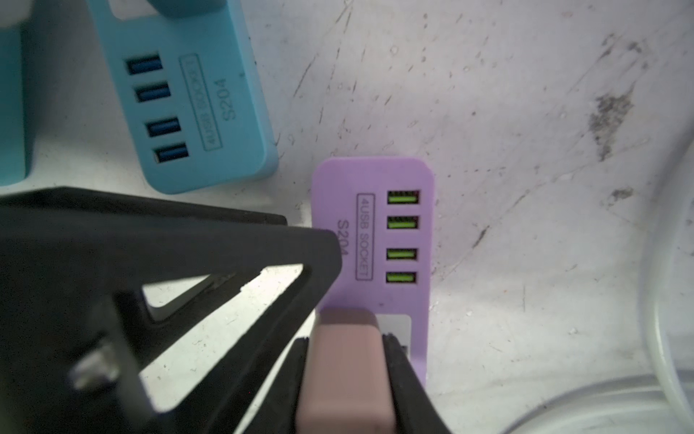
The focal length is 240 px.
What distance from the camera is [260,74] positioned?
0.124m

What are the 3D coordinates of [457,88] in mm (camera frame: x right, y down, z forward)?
(54, -54, 115)

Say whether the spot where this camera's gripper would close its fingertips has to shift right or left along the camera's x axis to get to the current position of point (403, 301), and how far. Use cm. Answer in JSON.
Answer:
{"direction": "right", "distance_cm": 2.6}

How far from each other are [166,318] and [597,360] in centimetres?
21.0

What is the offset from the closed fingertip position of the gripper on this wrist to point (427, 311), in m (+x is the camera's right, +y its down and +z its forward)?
(0.037, -0.011, 0.008)

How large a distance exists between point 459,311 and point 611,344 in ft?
0.257

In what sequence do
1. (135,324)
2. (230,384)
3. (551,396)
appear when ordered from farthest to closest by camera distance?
(551,396) > (135,324) > (230,384)

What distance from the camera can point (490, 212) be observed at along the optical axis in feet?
0.403

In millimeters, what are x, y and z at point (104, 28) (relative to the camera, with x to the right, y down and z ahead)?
(-97, -69, 99)

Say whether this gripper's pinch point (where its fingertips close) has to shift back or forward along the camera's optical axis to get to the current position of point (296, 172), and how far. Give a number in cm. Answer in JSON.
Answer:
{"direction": "forward", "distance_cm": 3.6}

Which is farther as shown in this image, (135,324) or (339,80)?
(339,80)

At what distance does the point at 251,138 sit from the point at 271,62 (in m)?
0.048

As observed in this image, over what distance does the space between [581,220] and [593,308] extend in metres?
0.045

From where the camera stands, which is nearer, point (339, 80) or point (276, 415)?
point (276, 415)

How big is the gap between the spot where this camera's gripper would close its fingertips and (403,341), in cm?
2.9

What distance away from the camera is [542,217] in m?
0.121

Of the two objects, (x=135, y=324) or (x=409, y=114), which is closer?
(x=135, y=324)

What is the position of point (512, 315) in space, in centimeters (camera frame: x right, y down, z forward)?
(9.0, 5.3, 13.0)

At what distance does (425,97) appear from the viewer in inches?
4.63

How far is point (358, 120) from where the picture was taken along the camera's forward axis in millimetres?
123

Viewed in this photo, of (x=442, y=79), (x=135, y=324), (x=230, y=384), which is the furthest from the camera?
(x=442, y=79)

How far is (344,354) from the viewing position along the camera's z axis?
0.076 meters

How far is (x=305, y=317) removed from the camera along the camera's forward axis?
0.254 feet

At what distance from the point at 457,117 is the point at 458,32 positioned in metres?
0.035

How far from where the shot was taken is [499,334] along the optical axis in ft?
0.435

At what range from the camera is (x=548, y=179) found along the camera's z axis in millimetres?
118

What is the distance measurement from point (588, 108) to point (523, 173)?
3.7 cm
